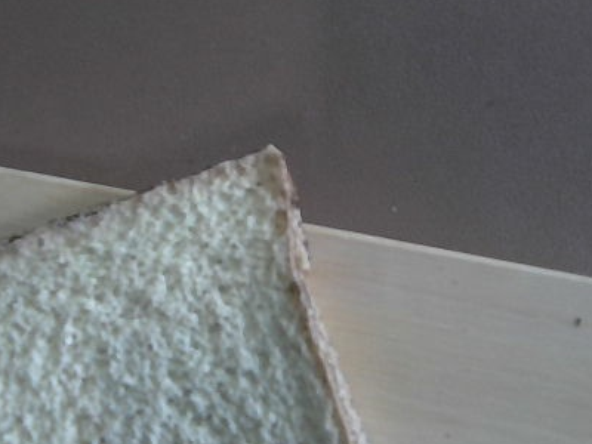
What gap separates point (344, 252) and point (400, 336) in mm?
24

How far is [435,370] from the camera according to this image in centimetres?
16.0

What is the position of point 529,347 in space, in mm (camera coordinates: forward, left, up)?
(158, -53, -28)

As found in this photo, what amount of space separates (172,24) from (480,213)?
0.096 m

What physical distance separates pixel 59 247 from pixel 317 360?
6.4 cm

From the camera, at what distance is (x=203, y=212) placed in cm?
15.4

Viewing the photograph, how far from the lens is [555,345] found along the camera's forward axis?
0.157m

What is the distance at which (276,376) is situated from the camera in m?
0.150

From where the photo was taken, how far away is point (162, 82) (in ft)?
0.604

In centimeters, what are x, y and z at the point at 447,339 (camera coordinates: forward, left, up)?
(16.0, -3.5, -2.7)

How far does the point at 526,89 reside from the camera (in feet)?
0.562

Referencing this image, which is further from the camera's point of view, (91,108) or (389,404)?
(91,108)

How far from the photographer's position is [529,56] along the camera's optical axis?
0.172 metres

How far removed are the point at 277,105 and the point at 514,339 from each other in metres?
0.082

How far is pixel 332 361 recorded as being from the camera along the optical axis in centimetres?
15.4

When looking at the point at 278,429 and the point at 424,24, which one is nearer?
the point at 278,429

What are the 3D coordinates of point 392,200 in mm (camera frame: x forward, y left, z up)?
(173, -24, 5)

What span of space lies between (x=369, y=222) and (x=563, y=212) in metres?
0.046

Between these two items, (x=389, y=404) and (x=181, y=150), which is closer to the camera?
(x=389, y=404)

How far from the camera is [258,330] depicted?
15.1 centimetres

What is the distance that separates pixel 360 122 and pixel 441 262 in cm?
4.2
